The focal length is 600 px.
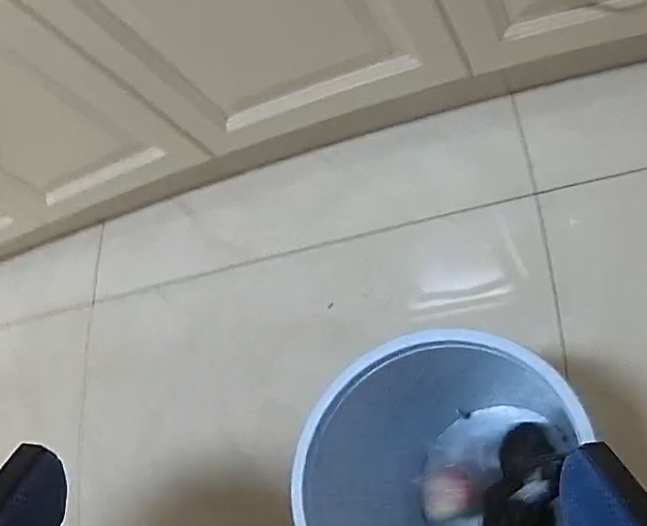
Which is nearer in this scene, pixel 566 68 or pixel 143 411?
pixel 566 68

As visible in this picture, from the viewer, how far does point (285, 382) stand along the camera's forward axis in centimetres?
81.7

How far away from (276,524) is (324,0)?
2.161 ft

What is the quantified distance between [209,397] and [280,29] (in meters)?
0.53

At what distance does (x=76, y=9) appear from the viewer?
599mm

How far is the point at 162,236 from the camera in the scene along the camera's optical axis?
1013mm

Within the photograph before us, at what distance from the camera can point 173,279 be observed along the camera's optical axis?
0.97 metres

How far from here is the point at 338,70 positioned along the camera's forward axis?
738 millimetres

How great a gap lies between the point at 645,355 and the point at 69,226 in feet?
3.35

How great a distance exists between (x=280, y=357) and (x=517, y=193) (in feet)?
1.30

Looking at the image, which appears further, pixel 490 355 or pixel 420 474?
pixel 420 474

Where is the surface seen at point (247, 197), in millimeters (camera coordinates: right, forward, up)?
(-122, 956, 107)

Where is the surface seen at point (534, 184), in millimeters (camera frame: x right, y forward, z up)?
(279, 752, 104)

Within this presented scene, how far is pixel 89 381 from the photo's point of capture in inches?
38.59

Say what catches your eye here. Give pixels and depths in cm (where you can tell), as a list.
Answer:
- clear plastic bag [452,493]
- black plastic bag [515,511]: 53.0 cm

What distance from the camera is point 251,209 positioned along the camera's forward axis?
3.095 ft

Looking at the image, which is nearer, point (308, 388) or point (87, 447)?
point (308, 388)

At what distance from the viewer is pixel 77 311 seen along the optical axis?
1054mm
